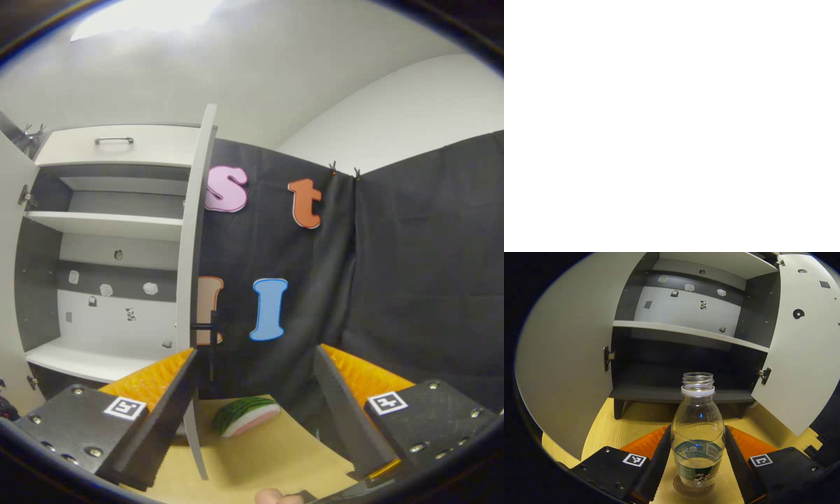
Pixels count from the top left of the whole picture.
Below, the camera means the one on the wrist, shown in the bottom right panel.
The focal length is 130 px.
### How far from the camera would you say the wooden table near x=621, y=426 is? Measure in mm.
approximately 341 millimeters

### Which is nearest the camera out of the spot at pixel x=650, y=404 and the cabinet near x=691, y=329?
the cabinet near x=691, y=329

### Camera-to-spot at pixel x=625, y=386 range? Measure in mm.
approximately 333 millimeters

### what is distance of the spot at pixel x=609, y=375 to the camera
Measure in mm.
approximately 279 millimeters

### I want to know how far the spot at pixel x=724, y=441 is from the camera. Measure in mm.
approximately 114 millimeters

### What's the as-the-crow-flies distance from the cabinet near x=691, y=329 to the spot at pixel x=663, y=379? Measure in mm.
approximately 205 millimeters

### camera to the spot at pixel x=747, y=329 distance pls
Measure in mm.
approximately 412 millimeters

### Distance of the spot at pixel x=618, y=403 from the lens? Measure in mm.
approximately 357 millimeters

